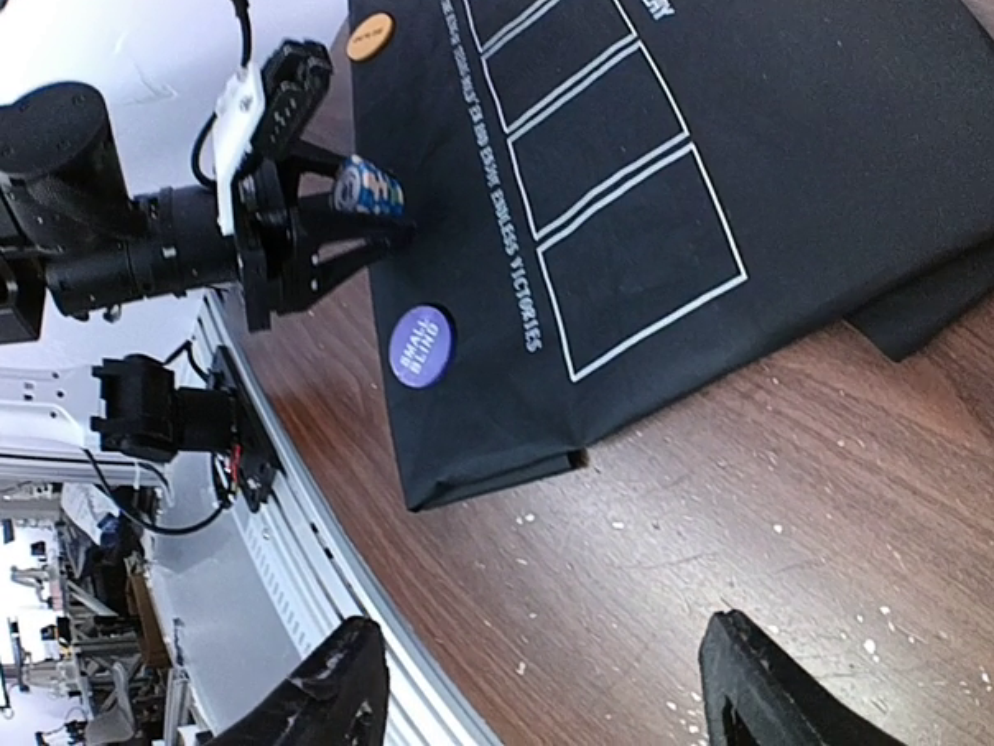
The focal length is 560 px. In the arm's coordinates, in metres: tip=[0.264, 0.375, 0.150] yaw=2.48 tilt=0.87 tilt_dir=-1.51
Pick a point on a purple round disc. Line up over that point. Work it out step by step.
Purple round disc: pixel (422, 338)
Going straight down, the gripper lands at: (759, 537)
Offset right in the image ≈ -0.181 m
Offset up in the image ≈ 0.105 m
Image right, in the arm's axes = (cos(yaw), sin(yaw)) = (cos(2.48), sin(2.48)) = (-0.789, 0.614)
Image up, in the arm's axes = (-sin(yaw), cos(yaw)) = (-0.614, -0.789)
Move = offset right × image right + offset up × image up = -0.181 × (-0.789, 0.614) + 0.105 × (-0.614, -0.789) = (0.078, -0.194) m
Target = tip + move = (0.264, 0.375) + (0.078, -0.194) = (0.342, 0.181) m
Distance to move = √(0.078² + (-0.194)²) = 0.209 m
Lined up before moving (within 0.02 m)? 0.209 ≥ 0.02, so no
